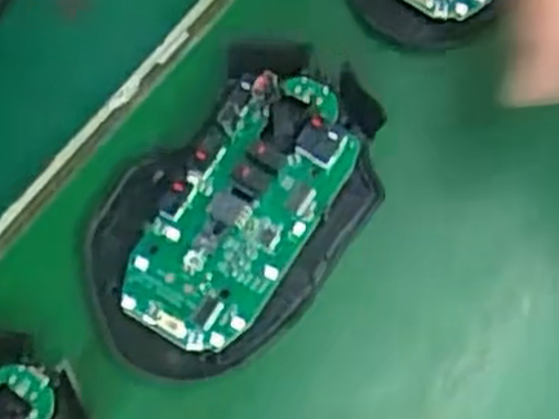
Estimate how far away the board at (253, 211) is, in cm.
30.8
